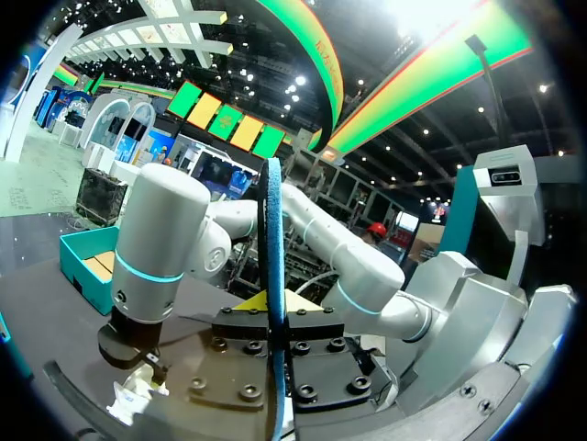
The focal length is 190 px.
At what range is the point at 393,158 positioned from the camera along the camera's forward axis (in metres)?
6.060

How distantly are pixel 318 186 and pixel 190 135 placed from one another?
6155 millimetres

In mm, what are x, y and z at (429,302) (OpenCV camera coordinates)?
(369, 214, 366)

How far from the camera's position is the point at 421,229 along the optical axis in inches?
224.28

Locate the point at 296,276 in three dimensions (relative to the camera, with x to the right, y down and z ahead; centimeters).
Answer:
(12.9, 72.2, 242.7)

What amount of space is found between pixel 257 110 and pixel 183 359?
7812 mm

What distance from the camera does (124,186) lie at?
6.315 feet

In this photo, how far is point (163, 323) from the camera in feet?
1.721

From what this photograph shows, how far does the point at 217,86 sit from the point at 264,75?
2.322m

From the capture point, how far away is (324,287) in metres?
2.520

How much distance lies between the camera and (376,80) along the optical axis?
137.76 inches

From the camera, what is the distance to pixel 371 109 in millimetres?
4115

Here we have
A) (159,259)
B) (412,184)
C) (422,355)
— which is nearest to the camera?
(159,259)

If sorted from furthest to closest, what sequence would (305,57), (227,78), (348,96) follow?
1. (227,78)
2. (348,96)
3. (305,57)

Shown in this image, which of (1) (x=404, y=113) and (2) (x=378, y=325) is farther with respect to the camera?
(1) (x=404, y=113)

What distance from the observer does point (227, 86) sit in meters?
5.684

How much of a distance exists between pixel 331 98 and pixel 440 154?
12.871 feet

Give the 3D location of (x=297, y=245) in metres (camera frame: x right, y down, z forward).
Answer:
(0.142, 0.336, 2.500)

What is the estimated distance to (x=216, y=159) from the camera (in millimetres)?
6311

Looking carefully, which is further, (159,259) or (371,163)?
(371,163)

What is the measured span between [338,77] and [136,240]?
208.63 inches

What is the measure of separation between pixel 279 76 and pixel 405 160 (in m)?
5.135

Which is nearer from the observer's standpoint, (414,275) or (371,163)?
(414,275)
